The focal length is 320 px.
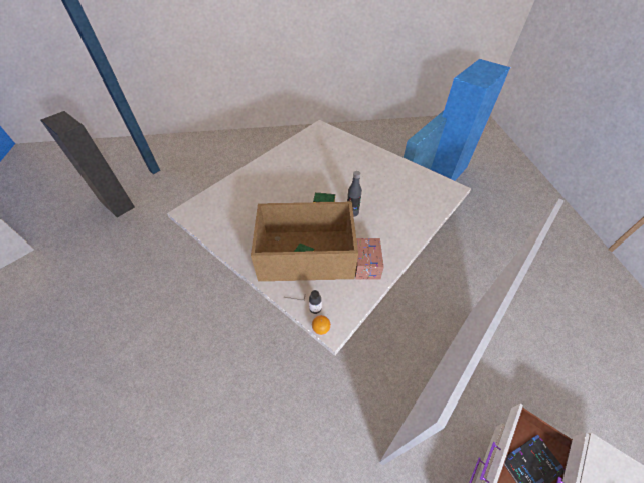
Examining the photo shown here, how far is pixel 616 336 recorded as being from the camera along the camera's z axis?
2073mm

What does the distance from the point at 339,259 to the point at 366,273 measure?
0.468 feet

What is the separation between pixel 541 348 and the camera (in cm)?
202.1

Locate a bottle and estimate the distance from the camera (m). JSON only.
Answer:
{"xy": [355, 193], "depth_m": 1.366}

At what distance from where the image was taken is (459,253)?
8.207ft

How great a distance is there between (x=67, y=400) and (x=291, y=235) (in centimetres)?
166.3

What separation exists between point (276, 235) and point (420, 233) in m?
0.63

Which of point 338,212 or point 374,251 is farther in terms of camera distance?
point 338,212

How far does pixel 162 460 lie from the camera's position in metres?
1.64

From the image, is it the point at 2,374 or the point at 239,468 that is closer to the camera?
the point at 239,468

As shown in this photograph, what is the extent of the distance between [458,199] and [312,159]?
30.79 inches

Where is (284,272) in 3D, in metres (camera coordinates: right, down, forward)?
(-0.143, 0.116, 1.209)

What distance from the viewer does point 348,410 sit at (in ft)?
5.89

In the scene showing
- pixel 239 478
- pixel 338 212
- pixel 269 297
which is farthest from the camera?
pixel 239 478

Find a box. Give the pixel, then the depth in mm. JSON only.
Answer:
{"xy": [369, 259], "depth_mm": 1215}

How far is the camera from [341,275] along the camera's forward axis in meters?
1.24

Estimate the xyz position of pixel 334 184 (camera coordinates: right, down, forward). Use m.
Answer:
(0.064, -0.288, 1.620)

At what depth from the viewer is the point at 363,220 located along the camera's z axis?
146.1 cm

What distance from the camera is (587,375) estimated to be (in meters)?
1.92
